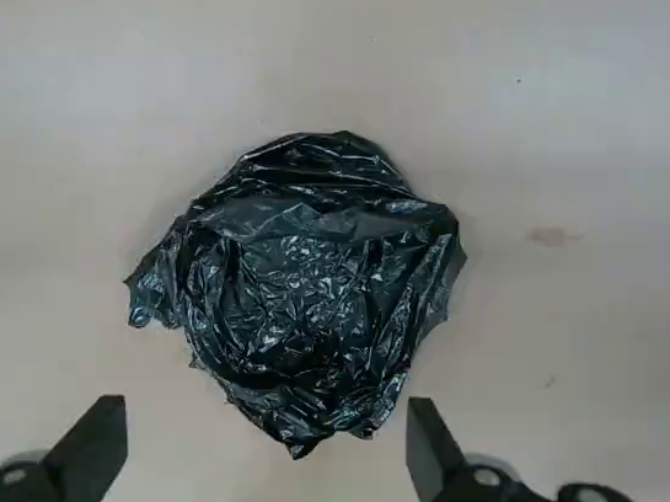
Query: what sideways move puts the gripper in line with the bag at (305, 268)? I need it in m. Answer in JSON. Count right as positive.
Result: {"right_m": 0.014}
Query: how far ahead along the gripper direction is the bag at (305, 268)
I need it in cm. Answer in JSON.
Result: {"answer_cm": 44.1}
